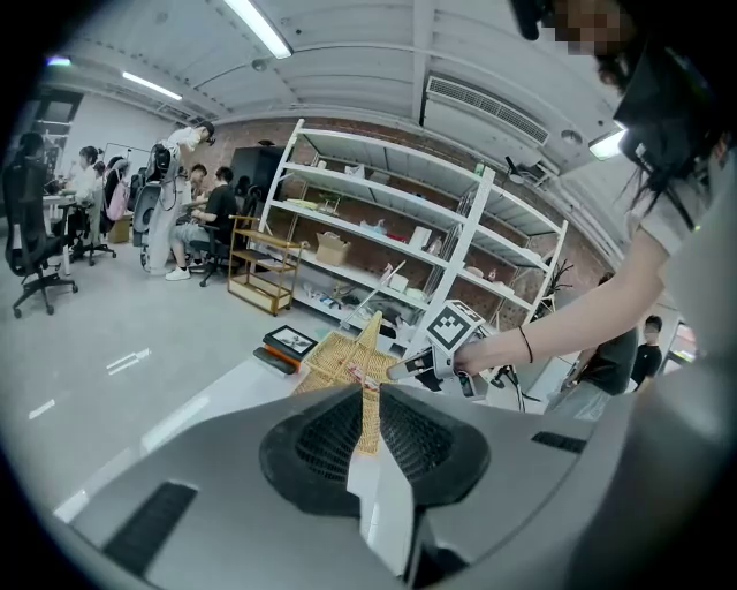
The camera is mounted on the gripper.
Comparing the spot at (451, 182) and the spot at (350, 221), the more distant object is the spot at (350, 221).
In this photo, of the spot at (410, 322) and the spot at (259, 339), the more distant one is the spot at (410, 322).
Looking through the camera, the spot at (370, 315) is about 1.80 meters away.
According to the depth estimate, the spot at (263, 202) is 1.72 meters from the camera.
